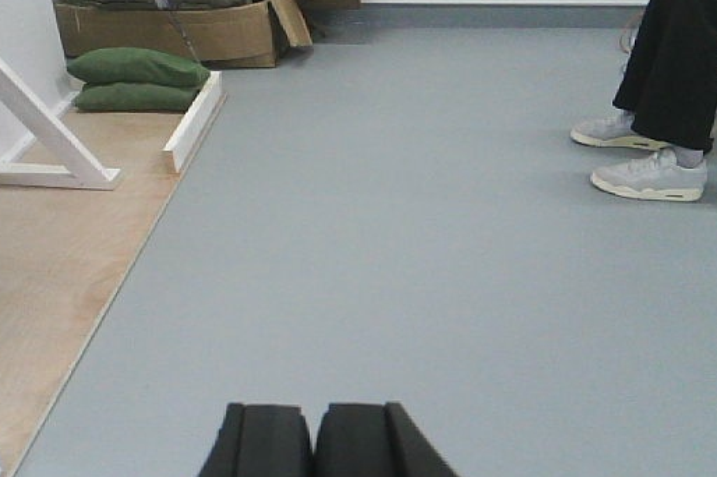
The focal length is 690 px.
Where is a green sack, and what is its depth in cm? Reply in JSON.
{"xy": [120, 63], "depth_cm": 240.2}
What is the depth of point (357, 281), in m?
1.64
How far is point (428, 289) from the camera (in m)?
1.60
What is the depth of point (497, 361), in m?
1.40
